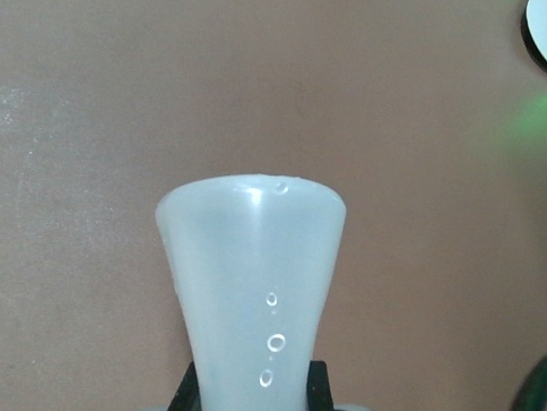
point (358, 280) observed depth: 354 mm
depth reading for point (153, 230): 315 mm
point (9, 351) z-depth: 263 mm
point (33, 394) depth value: 259 mm
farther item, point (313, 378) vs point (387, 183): Point (387, 183)
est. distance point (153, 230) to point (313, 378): 204 mm
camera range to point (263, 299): 129 mm
